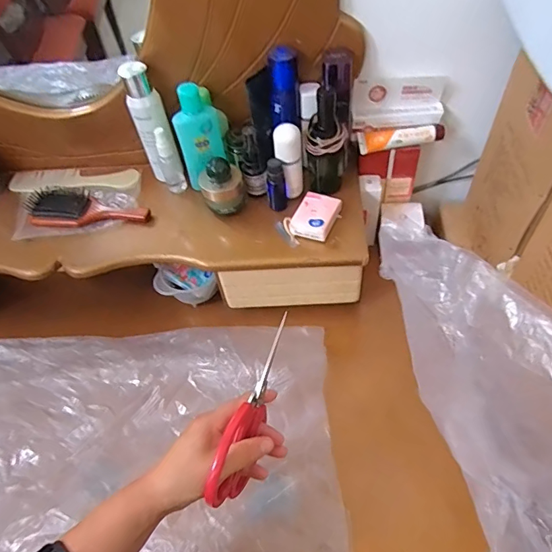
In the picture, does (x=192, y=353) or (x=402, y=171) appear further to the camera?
(x=402, y=171)

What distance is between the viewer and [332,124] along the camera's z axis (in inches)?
24.86

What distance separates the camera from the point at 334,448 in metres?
0.570

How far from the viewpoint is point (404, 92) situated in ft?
2.254

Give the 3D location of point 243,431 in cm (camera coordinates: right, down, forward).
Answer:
(-3.1, 15.3, 41.5)

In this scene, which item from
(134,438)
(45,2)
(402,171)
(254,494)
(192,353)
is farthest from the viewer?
(45,2)

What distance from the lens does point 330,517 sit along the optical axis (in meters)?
0.520

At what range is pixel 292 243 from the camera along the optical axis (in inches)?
25.66

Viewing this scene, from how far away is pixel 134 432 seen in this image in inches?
24.19

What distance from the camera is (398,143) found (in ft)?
2.292

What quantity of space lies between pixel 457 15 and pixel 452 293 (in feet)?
1.446

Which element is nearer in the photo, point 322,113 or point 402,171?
point 322,113

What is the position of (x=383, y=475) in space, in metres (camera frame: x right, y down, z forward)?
(0.141, 0.261, 0.539)

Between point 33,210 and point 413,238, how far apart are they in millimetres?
587

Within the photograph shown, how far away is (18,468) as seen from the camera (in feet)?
1.959

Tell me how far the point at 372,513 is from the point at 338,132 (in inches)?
20.08

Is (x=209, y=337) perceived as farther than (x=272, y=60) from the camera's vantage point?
Yes

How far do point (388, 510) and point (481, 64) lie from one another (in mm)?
626

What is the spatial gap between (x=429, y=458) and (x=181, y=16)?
642mm

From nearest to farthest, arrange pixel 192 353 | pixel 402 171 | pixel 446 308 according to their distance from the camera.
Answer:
pixel 446 308, pixel 192 353, pixel 402 171

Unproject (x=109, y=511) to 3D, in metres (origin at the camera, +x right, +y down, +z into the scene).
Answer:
(-0.144, 0.204, 0.362)

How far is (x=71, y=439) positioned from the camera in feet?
2.045

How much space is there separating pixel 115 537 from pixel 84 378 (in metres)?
0.371
